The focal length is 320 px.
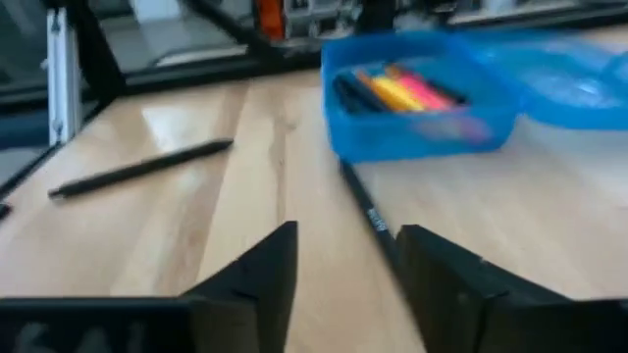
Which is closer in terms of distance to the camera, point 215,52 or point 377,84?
point 377,84

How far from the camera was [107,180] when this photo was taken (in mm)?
251

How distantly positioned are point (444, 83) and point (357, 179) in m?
0.176

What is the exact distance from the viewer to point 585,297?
0.136 metres

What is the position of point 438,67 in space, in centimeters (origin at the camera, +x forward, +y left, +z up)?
(35.6, -13.7, 12.5)

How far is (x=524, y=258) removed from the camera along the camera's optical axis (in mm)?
155

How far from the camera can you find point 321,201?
20.7 centimetres

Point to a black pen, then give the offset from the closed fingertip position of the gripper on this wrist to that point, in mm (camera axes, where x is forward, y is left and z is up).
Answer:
(368, 212), offset (83, -21, -2)

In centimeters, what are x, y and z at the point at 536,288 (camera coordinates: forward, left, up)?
(6.2, -4.3, -2.2)

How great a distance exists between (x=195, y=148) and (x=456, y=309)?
247 mm

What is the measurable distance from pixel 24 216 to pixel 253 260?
0.847 feet

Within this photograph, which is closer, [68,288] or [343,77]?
[68,288]

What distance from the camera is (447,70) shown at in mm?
341

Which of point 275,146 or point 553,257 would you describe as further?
point 275,146

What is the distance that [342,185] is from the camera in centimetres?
21.8

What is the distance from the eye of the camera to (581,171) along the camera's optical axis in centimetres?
20.0

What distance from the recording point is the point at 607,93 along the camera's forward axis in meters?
0.281

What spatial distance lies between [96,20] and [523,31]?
0.529 meters
